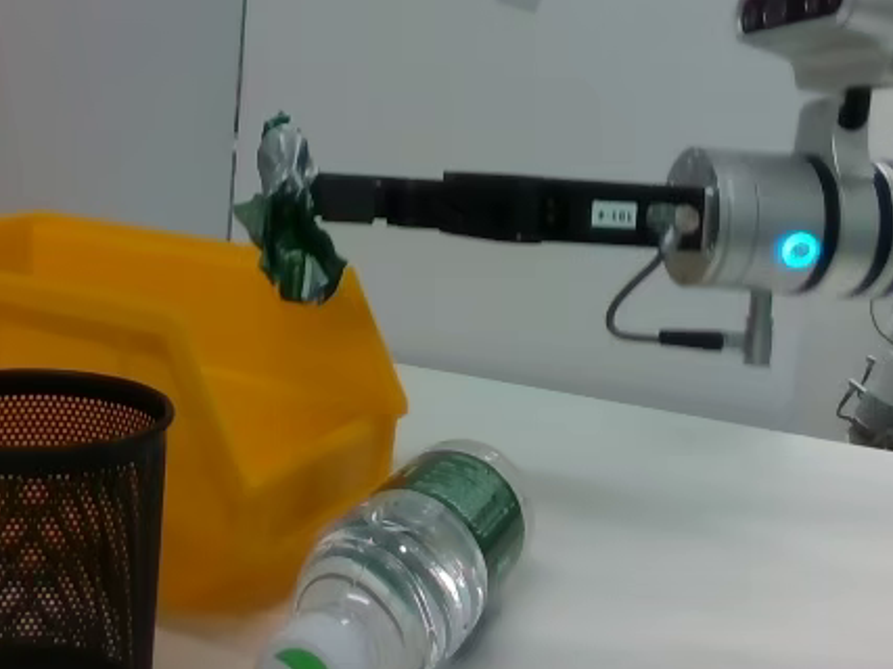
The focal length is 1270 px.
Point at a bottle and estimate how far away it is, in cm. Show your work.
Location: (402, 586)
Edges: (332, 528), (448, 660)
Size in pixels = √((448 - 332)² + (660 - 528)²) = 176 px
Real size ≈ 5.8 cm
Depth = focal length × real size / size in pixels = 1270 × 5.8 / 176 = 41.9 cm
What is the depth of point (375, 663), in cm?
39.3
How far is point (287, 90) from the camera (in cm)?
90.4
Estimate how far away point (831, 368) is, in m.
2.429
